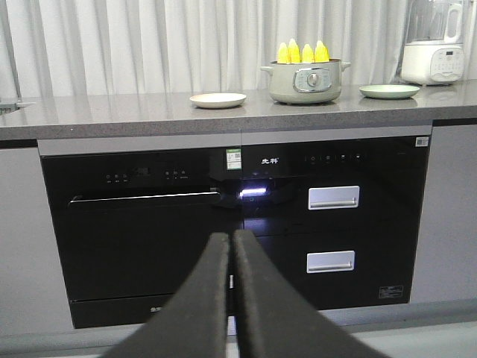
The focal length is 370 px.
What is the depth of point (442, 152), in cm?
116.5
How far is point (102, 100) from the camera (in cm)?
150.4
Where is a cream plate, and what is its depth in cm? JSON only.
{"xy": [227, 101], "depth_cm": 119.4}
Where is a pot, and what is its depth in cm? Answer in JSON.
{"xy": [297, 83], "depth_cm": 116.9}
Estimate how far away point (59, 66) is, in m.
1.626
